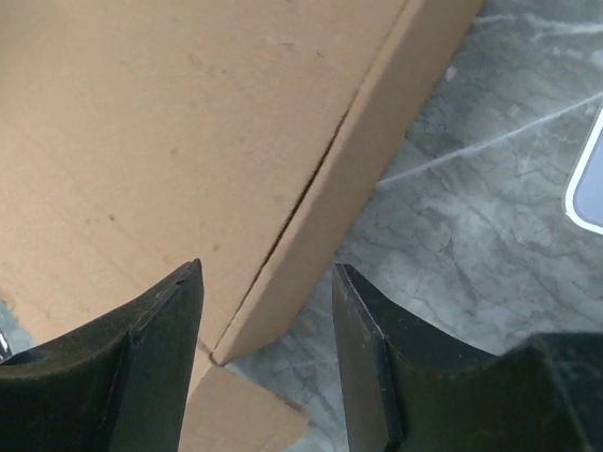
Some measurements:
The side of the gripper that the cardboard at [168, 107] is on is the left.
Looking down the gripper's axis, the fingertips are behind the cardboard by seventy-seven millimetres.
